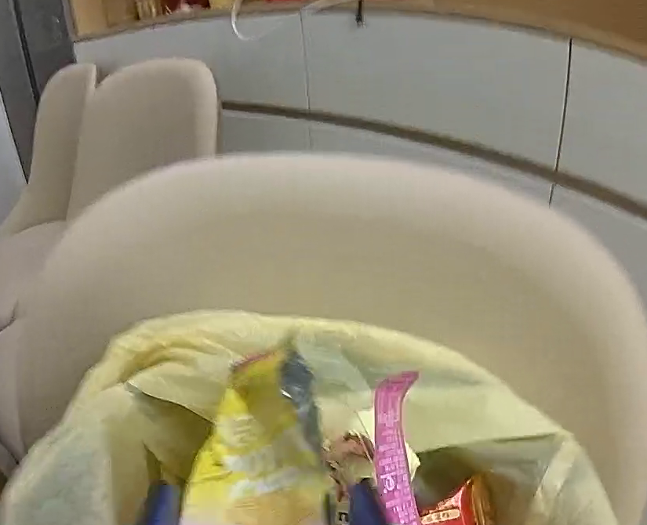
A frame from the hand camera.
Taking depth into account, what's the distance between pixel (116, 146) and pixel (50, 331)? 68cm
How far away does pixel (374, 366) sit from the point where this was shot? 21cm
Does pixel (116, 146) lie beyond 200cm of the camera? nope
